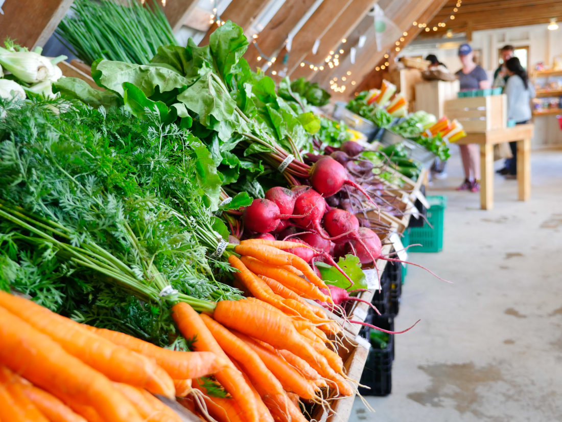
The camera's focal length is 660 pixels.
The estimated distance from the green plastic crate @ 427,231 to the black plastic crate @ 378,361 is 6ft.
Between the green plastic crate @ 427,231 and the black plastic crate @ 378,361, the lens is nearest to the black plastic crate.
